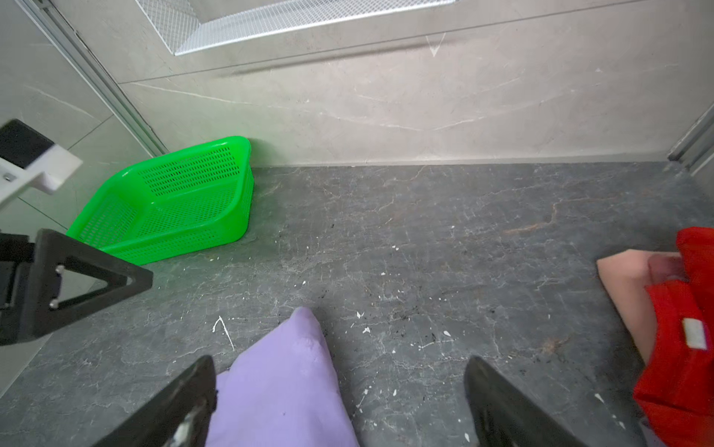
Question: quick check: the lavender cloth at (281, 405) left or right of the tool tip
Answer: left

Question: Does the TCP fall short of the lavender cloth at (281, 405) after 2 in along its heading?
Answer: yep

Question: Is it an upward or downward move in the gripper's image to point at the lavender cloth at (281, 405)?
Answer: down

